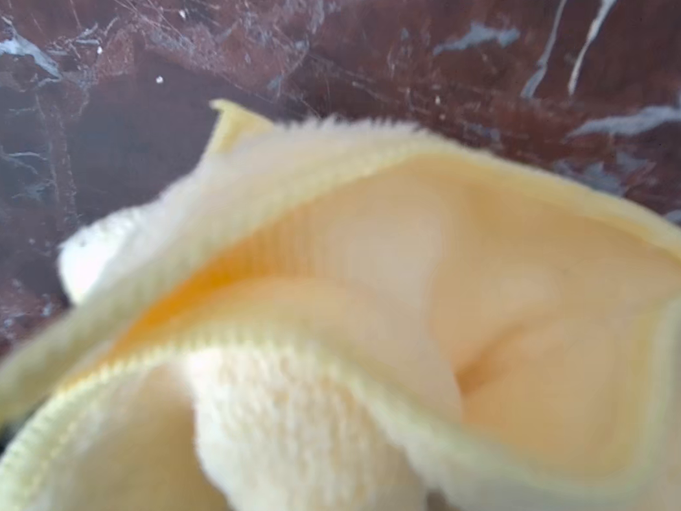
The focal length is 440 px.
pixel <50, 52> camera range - 17.9 cm
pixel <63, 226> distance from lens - 22.0 cm
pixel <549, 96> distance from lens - 11.1 cm
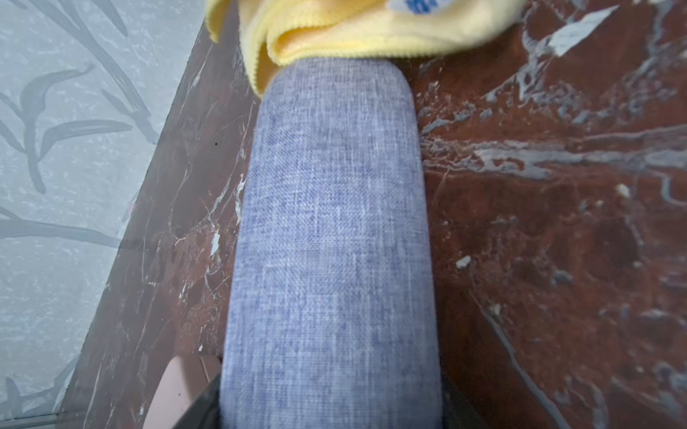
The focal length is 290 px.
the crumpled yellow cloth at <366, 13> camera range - 10.8 cm
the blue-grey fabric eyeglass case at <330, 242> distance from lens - 8.3 cm
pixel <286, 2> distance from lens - 11.0 cm
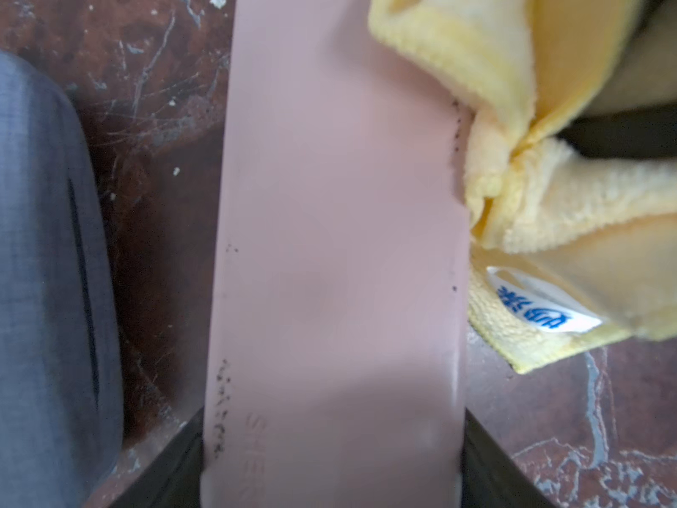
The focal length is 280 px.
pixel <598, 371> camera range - 11.3 cm
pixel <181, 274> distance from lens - 12.1 cm
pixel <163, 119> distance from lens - 11.6 cm
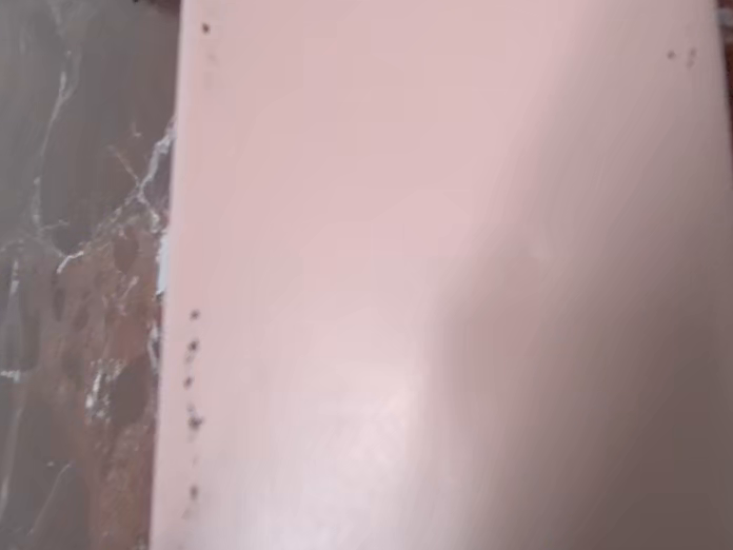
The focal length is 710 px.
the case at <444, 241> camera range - 8.0 cm
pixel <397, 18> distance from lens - 8.8 cm
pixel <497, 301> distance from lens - 7.8 cm
